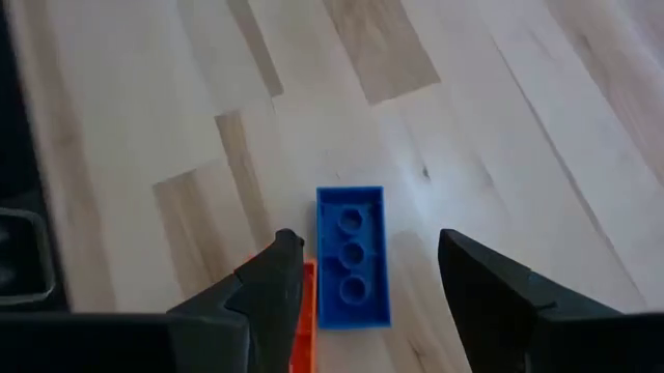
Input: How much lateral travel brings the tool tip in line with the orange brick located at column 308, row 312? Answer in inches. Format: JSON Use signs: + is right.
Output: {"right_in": -0.9}
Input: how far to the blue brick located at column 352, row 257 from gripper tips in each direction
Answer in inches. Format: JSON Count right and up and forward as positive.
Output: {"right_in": -0.1, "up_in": -1.2, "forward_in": 1.6}
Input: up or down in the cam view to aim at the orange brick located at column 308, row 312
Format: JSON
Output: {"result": "down"}
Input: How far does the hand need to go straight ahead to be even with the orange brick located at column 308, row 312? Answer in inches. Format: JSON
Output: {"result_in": 1.1}
